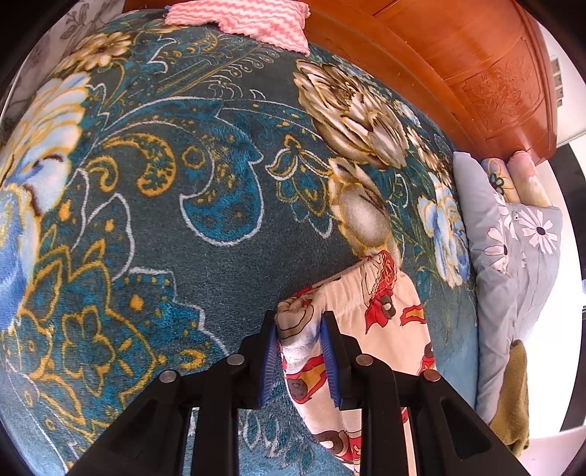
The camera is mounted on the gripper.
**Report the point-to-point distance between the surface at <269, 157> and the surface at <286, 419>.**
About 0.181 m.

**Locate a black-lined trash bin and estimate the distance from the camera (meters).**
No black-lined trash bin in view, so I can't say.

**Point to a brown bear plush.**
I don't see the brown bear plush anywhere in the frame.

